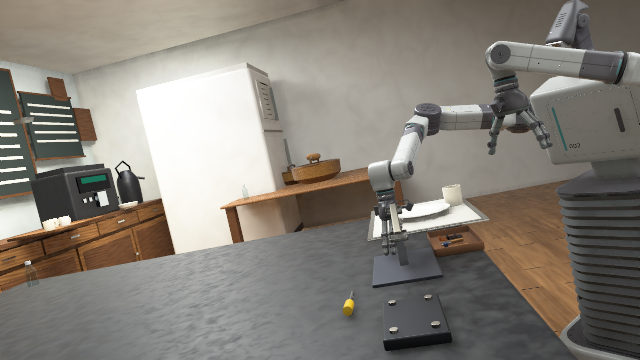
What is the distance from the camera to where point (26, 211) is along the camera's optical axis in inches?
209.46

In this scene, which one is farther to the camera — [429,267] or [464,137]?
[464,137]

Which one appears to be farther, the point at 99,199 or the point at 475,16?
the point at 475,16

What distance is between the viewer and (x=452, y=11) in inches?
226.02

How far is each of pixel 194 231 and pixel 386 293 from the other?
4690 mm

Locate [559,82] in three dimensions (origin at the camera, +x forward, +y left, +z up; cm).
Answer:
(144.3, -81.0, 33.0)

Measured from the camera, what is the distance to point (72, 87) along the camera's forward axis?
21.589 feet

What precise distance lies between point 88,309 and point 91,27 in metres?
4.532

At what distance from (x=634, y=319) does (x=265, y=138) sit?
4266mm

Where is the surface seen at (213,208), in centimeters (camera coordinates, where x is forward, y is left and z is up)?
(530.9, 132.5, -35.5)

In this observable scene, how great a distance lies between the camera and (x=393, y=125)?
6.011m

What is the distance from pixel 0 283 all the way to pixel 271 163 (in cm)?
285.5

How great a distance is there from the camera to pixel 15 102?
5314mm

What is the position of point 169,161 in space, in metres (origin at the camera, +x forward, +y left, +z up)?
(5.328, 1.879, 0.231)

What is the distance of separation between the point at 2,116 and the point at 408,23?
5.239 meters

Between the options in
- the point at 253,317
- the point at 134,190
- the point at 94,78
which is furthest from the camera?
the point at 94,78

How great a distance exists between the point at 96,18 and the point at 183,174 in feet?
6.507

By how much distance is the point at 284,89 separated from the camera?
243.34 inches

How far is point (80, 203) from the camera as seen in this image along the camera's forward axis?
4456mm

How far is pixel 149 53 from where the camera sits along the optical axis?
21.061 feet

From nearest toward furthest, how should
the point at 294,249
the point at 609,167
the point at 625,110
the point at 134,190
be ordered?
the point at 625,110, the point at 609,167, the point at 294,249, the point at 134,190

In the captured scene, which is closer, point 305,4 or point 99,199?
point 99,199

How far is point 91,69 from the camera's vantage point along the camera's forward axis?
259.12 inches
